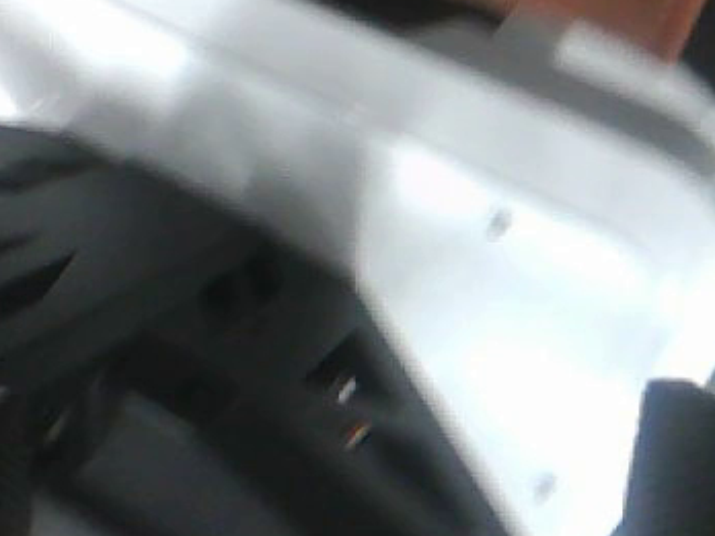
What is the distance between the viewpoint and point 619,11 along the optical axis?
165 millimetres

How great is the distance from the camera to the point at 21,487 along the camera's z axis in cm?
12.0

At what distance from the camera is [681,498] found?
109mm

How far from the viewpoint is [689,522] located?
108mm

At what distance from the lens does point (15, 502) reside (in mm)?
118
